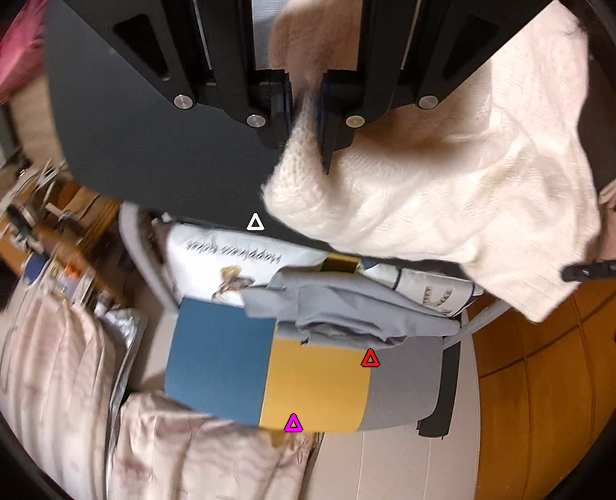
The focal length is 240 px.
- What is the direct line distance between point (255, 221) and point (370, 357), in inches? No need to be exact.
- About 28in apart.
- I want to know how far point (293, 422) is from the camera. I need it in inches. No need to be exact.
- Around 26in.
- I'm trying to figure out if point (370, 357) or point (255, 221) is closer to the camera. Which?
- The nearer one is point (255, 221).
